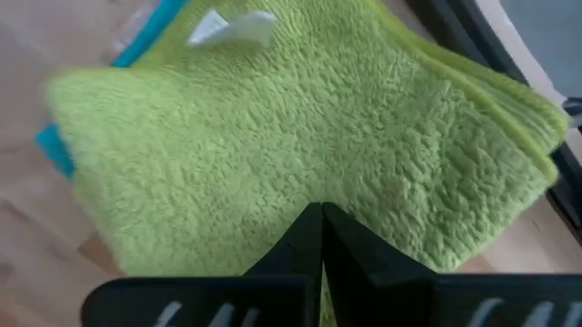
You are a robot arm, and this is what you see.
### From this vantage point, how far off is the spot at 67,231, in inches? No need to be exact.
Maybe 8 in.

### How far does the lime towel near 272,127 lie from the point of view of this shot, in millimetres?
I'd estimate 130 mm.

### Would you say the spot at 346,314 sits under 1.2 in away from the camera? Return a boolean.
False

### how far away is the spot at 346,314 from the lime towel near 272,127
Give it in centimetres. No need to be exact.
8 cm

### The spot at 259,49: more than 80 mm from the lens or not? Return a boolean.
True

